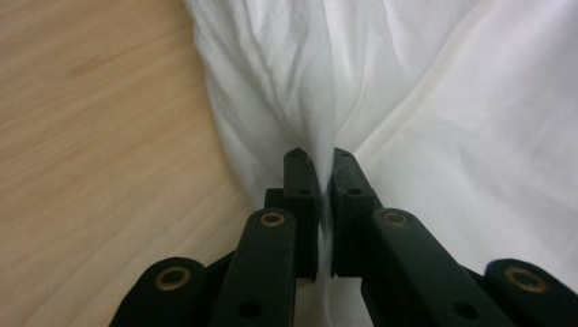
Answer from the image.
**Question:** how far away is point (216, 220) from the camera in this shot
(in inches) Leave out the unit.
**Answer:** 4.9

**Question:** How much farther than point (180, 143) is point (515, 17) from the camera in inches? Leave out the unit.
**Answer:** 1.1

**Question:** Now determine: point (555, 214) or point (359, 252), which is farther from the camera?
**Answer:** point (555, 214)

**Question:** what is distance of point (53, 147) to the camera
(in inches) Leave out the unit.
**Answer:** 5.4

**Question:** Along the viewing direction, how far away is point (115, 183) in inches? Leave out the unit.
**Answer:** 5.1

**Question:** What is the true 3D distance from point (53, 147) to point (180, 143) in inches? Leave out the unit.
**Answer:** 2.4

